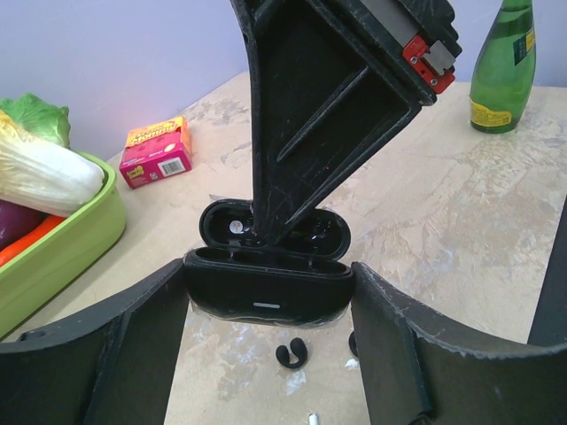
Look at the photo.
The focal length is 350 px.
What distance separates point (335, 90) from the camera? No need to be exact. 0.13 m
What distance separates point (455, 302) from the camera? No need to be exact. 0.30 m
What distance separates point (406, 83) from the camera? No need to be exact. 0.11 m
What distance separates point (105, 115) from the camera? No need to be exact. 0.64 m
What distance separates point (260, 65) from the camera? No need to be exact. 0.12 m
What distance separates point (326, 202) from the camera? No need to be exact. 0.43 m
